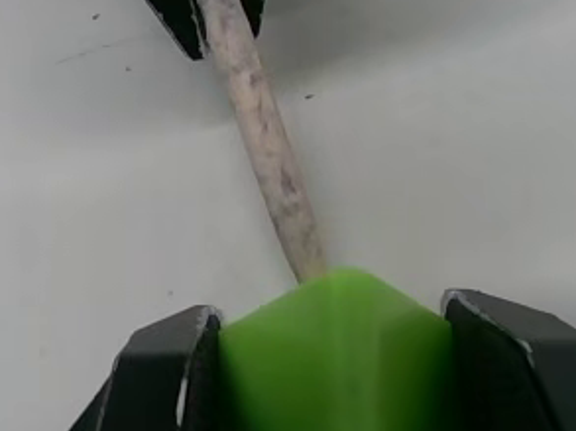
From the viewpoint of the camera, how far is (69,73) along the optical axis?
11.9 cm

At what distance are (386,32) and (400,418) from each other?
0.207 ft

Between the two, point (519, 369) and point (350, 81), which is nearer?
point (519, 369)

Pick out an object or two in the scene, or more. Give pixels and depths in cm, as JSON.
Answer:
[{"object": "light green block", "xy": [339, 422], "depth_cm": 7.8}]

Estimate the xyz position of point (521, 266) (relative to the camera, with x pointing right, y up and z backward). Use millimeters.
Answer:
(32, -7, -105)

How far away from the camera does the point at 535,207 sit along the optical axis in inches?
4.26

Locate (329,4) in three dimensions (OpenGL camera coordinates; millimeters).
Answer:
(6, 32, -121)

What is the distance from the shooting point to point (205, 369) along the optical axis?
0.272 feet

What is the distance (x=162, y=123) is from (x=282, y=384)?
49 mm

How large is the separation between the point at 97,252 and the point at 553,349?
0.063 meters

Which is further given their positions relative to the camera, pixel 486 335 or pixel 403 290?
pixel 403 290

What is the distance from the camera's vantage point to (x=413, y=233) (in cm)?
10.7

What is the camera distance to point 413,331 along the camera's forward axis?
0.086 m

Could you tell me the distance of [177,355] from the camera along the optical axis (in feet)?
0.255

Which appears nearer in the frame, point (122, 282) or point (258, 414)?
point (258, 414)

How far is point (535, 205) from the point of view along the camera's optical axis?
0.355ft

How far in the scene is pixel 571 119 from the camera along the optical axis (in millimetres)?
113
